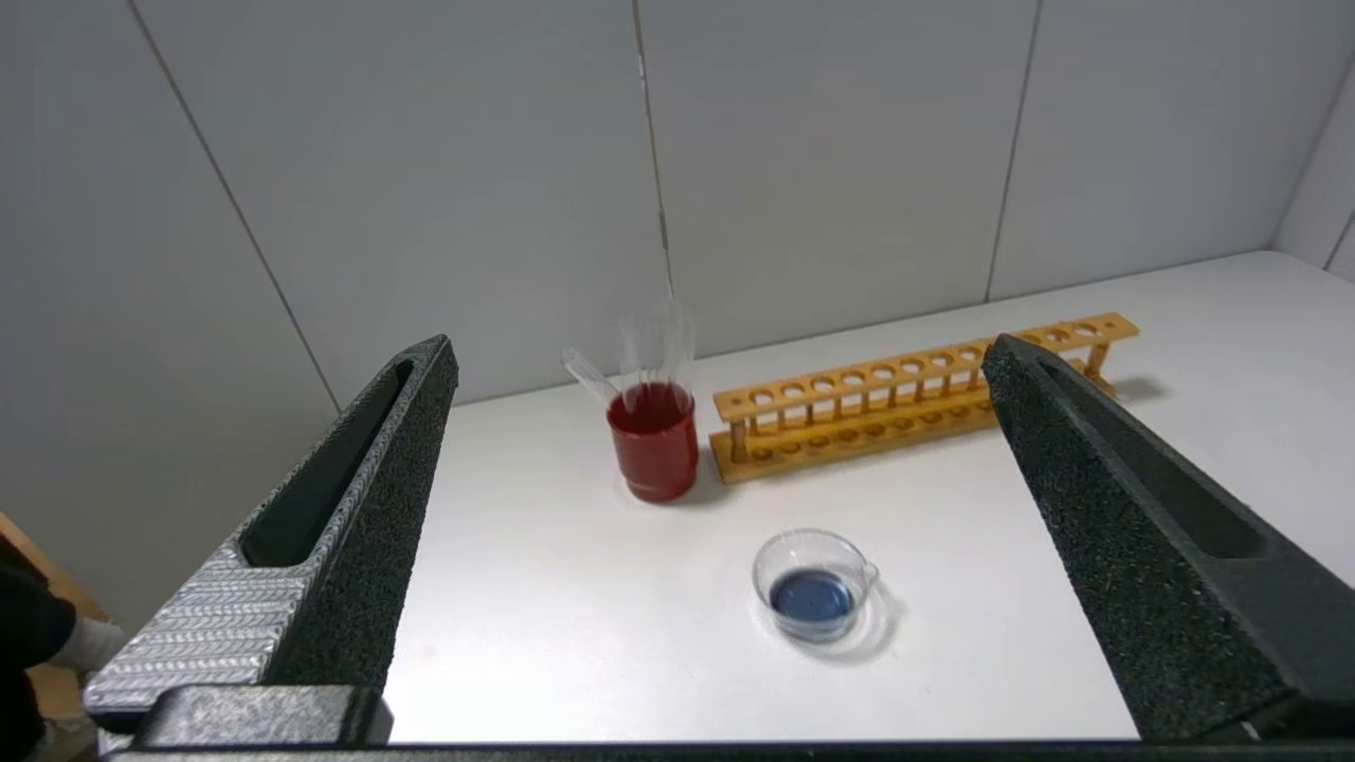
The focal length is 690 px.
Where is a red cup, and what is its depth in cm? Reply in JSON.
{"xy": [651, 427], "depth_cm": 66.3}
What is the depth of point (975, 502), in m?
0.595
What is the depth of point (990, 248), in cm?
80.8
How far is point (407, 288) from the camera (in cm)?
73.4
